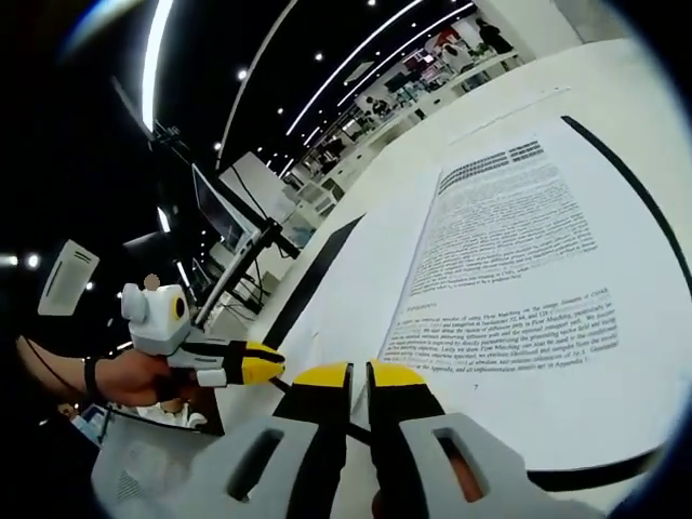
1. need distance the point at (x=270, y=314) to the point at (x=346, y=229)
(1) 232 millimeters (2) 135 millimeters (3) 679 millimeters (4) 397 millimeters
1
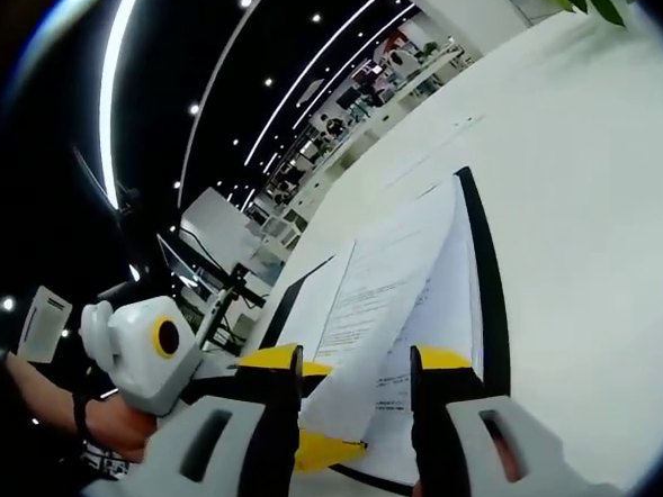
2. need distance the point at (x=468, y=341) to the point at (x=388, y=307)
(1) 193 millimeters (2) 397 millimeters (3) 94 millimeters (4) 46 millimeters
3
